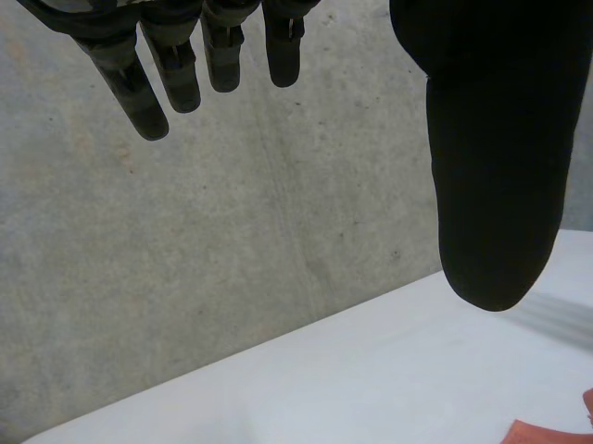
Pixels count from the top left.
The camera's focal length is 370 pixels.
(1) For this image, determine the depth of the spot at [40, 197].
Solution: 58 centimeters
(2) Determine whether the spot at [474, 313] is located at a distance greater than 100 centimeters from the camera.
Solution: nope
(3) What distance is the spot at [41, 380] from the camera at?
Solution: 60 centimeters
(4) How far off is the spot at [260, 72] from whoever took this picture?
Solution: 67 centimeters
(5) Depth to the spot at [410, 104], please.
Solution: 78 centimeters
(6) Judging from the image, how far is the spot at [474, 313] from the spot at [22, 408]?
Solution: 76 centimeters
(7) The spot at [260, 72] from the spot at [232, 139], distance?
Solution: 14 centimeters
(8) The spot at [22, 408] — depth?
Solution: 59 centimeters
